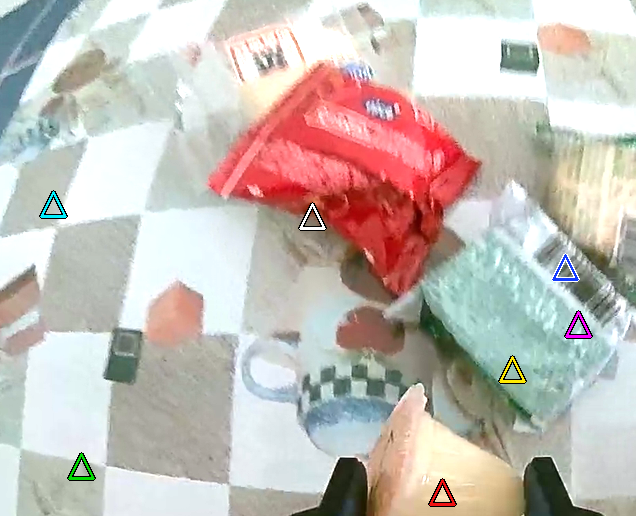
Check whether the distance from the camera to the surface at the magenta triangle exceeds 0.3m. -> no
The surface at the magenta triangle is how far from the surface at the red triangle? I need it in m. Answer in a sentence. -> It's about 0.078m.
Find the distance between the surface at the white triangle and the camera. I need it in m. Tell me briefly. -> Somewhere near 0.211m.
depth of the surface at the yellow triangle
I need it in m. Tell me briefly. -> Close to 0.140m.
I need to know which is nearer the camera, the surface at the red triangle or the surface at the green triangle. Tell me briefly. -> Should be the surface at the red triangle.
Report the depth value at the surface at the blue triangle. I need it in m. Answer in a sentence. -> The depth is 0.140m.
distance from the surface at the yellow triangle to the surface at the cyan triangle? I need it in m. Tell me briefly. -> roughly 0.269m
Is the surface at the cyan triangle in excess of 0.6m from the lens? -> no
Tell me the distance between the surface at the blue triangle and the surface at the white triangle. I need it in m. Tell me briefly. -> Just about 0.109m.
